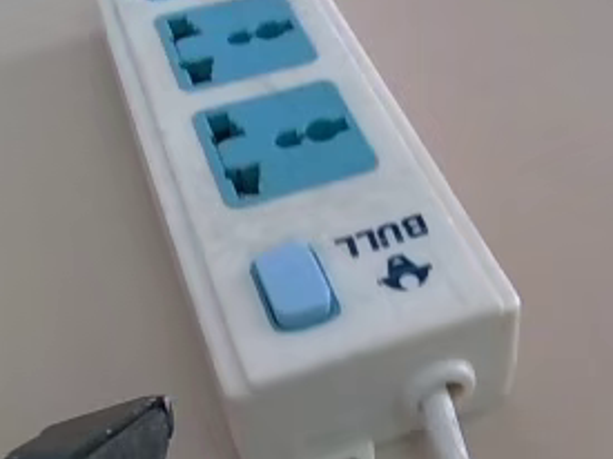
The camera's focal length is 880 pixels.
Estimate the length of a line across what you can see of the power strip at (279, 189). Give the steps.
Actual size ≈ 5.2 cm
Opposite edges: (165, 226), (419, 144)
Size in pixels = √((419 − 165)² + (226 − 144)²) = 267 px
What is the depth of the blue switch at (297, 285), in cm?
15.1
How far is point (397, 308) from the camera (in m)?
0.148
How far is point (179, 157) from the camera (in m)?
0.175
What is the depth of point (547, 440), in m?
0.178
